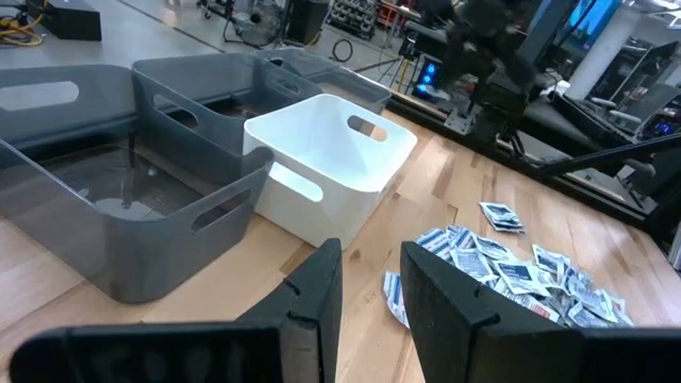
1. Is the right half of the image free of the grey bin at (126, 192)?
yes
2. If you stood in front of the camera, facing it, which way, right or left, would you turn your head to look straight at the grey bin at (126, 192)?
right
